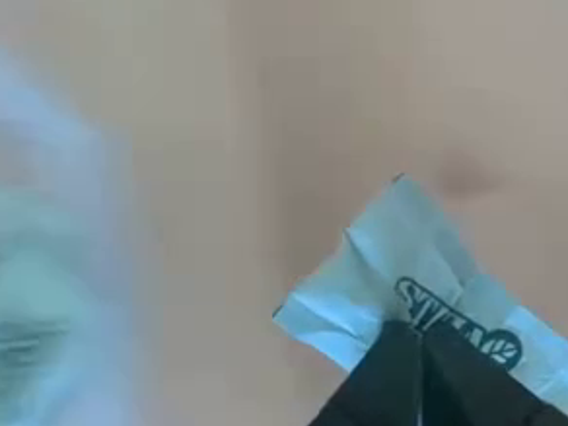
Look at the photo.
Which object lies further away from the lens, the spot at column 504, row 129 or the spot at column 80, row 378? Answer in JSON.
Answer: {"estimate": "spot at column 80, row 378"}
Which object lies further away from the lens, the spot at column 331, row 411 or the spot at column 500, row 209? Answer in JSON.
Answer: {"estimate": "spot at column 500, row 209"}
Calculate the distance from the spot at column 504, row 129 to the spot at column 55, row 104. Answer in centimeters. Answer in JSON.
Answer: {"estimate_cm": 12.2}
